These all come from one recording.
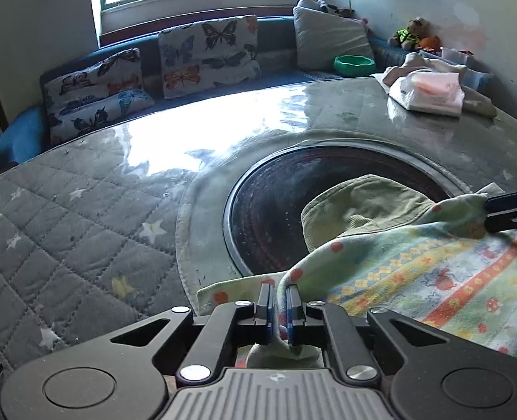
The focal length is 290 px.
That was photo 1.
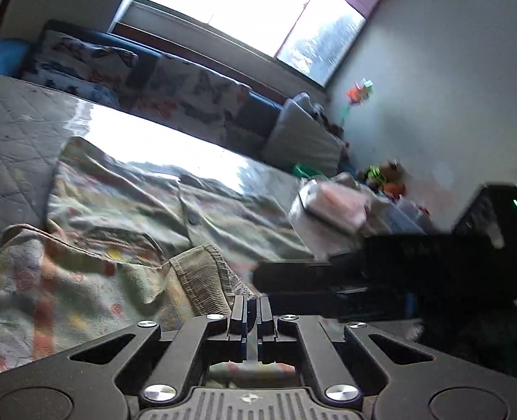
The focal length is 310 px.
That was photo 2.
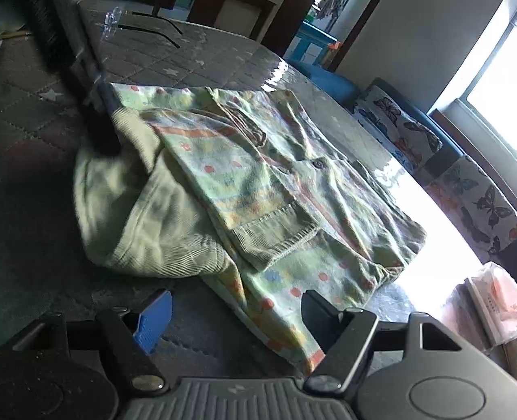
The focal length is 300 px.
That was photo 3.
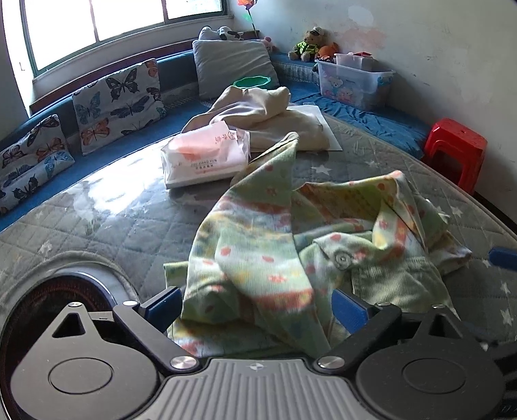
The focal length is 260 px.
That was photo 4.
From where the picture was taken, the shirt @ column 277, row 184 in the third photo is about 28.2 cm away.
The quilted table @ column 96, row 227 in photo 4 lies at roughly 31.0 cm from the camera.
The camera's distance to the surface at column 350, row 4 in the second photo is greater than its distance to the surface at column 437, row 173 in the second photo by 73.4 cm.
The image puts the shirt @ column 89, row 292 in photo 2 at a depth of 18.3 cm.
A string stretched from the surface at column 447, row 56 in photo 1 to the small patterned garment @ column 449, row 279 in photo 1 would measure 175.4 cm.
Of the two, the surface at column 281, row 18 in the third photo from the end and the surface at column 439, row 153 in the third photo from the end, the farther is the surface at column 281, row 18 in the third photo from the end.
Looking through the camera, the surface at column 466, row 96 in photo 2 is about 173.4 cm away.
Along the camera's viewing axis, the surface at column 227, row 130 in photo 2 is 194.2 cm out.
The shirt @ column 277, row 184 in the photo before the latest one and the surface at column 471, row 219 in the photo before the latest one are 169.2 cm apart.
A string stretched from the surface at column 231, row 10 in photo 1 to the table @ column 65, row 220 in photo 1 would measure 224.5 cm.
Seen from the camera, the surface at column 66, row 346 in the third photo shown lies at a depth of 5.8 cm.
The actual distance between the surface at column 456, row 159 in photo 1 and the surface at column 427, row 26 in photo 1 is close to 194.7 cm.
